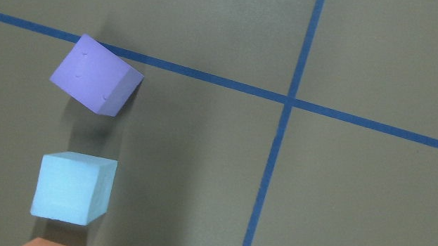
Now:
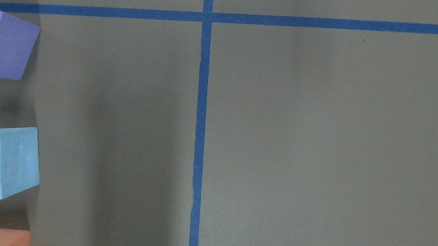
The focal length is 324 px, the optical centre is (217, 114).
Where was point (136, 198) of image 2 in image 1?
[190, 245]
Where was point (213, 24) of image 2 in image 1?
[293, 108]
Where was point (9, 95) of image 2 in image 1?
[101, 127]
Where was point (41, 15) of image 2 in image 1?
[147, 66]
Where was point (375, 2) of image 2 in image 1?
[435, 122]
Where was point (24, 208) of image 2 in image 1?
[87, 230]
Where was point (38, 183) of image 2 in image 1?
[105, 211]
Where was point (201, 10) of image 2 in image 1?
[286, 94]
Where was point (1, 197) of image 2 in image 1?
[85, 223]
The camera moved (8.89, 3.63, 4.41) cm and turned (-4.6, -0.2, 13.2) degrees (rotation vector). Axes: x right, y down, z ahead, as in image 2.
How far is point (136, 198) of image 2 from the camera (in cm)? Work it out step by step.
In image 1: (190, 245)
Lens distortion: small
Corrected for the turn = (190, 245) rotated by (4.6, 0.2, -13.2) degrees = (219, 218)
Shift in x = 219 − 136 = 83 px
Pixels from centre = 219 − 217 = 2 px
Depth = (focal length × move right − pixels from centre × move ahead) ÷ shift = (324 × 8.89 − 2 × 4.41) ÷ 83 = (2880.36 − 8.82) ÷ 83 = 2871.54 ÷ 83 = 34.6 cm
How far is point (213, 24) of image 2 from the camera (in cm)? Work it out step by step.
In image 1: (293, 108)
Lens distortion: small
Corrected for the turn = (293, 108) rotated by (4.6, 0.2, -13.2) degrees = (288, 65)
Shift in x = 288 − 213 = 75 px
Pixels from centre = 288 − 217 = 71 px
Depth = (focal length × move right − pixels from centre × move ahead) ÷ shift = (324 × 8.89 − 71 × 4.41) ÷ 75 = (2880.36 − 313.11) ÷ 75 = 2567.25 ÷ 75 = 34.2 cm
